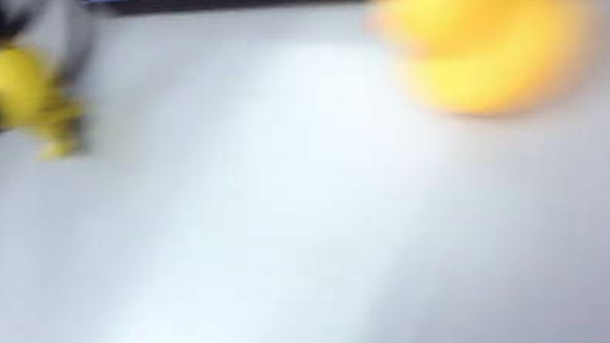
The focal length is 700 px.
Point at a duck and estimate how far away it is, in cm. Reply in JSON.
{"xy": [481, 30], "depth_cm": 19.9}
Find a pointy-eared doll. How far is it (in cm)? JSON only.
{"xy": [25, 93], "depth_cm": 27.7}
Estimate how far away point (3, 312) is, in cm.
27.5
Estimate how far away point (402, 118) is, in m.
0.23
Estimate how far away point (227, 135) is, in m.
0.26
